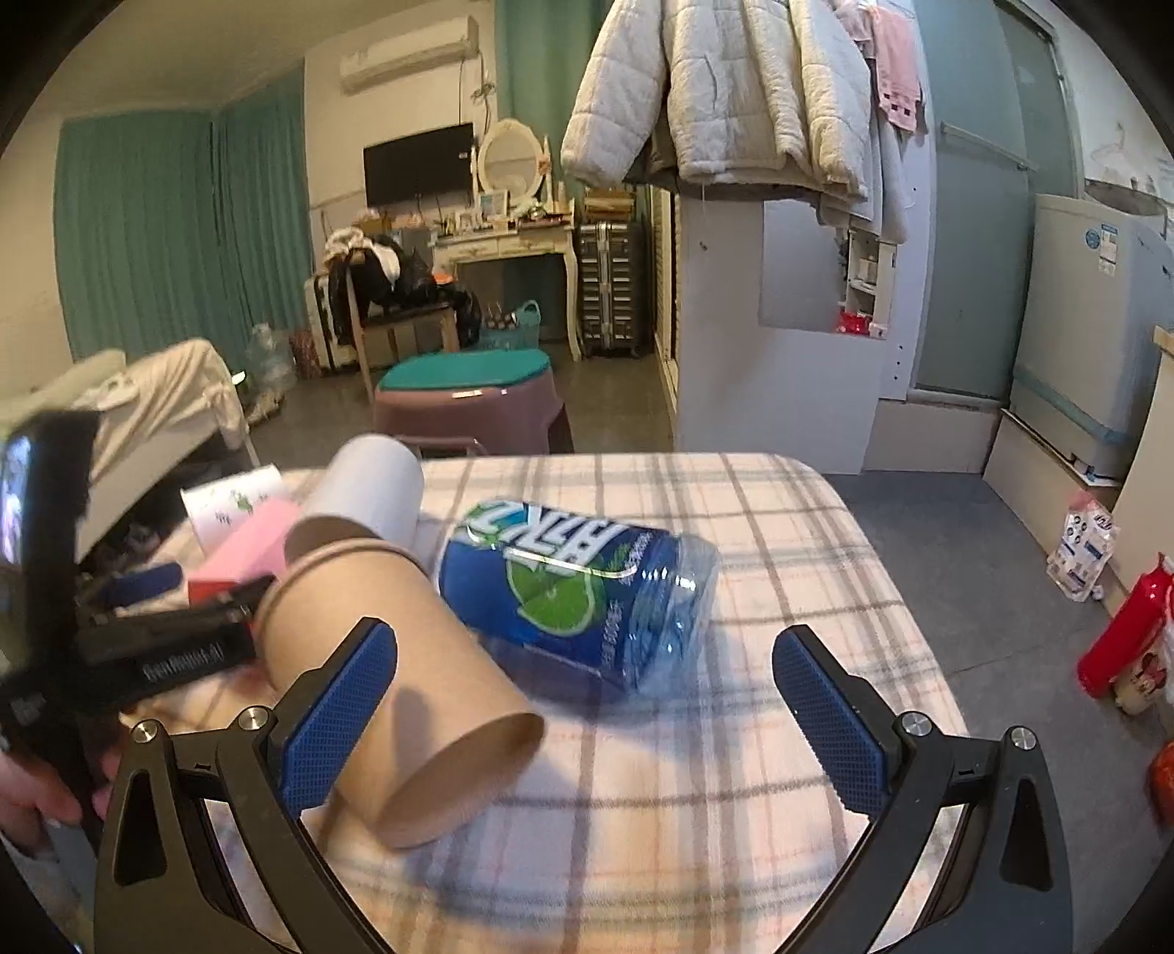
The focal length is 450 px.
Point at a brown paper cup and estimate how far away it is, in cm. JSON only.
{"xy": [454, 733], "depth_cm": 10.4}
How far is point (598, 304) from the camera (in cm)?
210.8
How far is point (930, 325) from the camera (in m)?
1.008
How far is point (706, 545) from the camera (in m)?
0.174
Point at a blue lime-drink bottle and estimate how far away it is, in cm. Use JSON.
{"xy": [601, 594], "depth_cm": 15.9}
